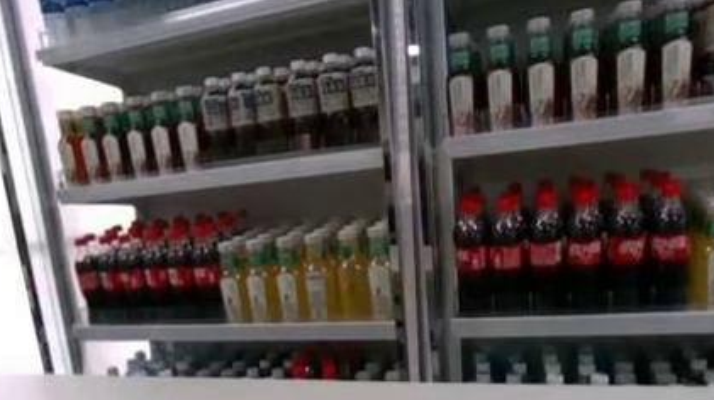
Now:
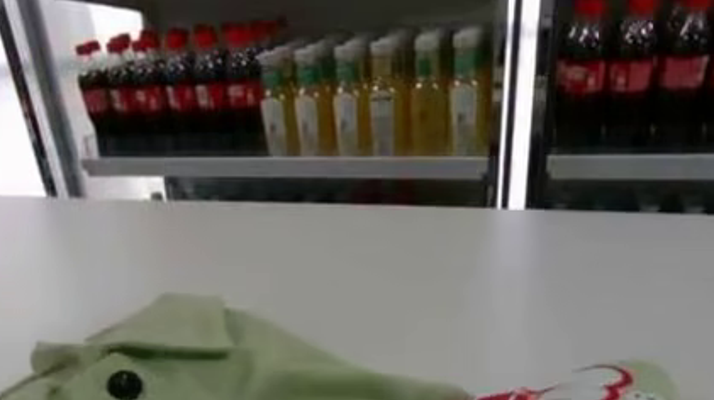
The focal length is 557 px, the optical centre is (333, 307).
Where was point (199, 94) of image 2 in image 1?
[170, 275]
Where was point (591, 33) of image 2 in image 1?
[470, 225]
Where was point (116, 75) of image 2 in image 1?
[105, 260]
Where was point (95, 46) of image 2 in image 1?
[91, 238]
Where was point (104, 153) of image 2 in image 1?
[93, 322]
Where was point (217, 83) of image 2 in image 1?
[185, 267]
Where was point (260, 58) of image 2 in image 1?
[219, 246]
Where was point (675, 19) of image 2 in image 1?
[533, 214]
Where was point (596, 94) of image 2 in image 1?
[481, 271]
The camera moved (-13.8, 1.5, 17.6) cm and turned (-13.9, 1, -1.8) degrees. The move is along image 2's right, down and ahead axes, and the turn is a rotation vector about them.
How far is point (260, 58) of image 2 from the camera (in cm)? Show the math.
Same point in image 1: (219, 246)
Lens distortion: small
Without the rotation = (219, 246) rotated by (13.9, -1, 1.8) degrees = (206, 98)
Shift in x = 206 - 260 = -54 px
Pixels from centre = 206 - 333 = -127 px
Depth = (focal length * move right - pixels from centre * move ahead) / shift = (557 * (-13.8) - (-127) * 17.6) / (-54) = (-7686.6 - (-2235.2)) / (-54) = -5451.4 / (-54) = 101.0 cm
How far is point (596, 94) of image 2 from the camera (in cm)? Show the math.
Same point in image 1: (481, 271)
Lens distortion: small
Without the rotation = (481, 271) rotated by (13.9, -1, 1.8) degrees = (480, 136)
Shift in x = 480 - 596 = -116 px
Pixels from centre = 480 - 333 = 147 px
Depth = (focal length * move right - pixels from centre * move ahead) / shift = (557 * (-13.8) - 147 * 17.6) / (-116) = (-7686.6 - 2587.2) / (-116) = -10273.8 / (-116) = 88.6 cm
